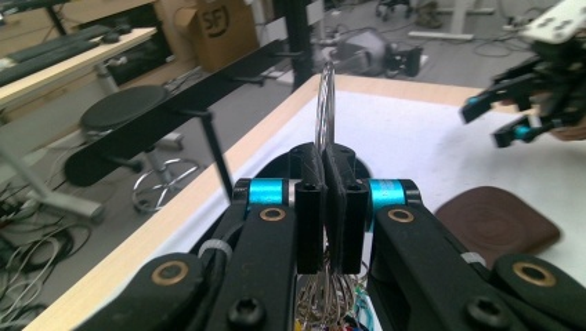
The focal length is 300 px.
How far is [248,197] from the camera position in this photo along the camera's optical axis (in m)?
0.090

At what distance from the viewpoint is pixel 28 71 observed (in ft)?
3.603

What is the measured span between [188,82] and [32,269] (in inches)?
65.50

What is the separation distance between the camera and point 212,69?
245.8 centimetres

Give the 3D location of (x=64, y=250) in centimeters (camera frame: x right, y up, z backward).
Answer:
(-96.4, -35.8, -125.2)

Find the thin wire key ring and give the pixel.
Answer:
[326, 104]

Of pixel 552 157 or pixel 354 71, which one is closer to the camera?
pixel 552 157

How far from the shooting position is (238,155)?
51.2 cm

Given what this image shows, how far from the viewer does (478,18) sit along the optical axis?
265.1 centimetres

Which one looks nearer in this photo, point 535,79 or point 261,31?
point 535,79

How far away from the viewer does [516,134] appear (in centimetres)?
32.3

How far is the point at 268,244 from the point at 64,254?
154.4 centimetres

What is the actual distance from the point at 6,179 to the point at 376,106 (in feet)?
6.712

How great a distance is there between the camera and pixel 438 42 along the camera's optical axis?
2.388 m

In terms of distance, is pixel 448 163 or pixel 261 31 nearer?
pixel 448 163

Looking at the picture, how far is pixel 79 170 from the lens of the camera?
0.638 ft

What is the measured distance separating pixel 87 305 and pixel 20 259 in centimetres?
130.9

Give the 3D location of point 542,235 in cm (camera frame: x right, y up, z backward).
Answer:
(23.7, -6.6, -28.2)
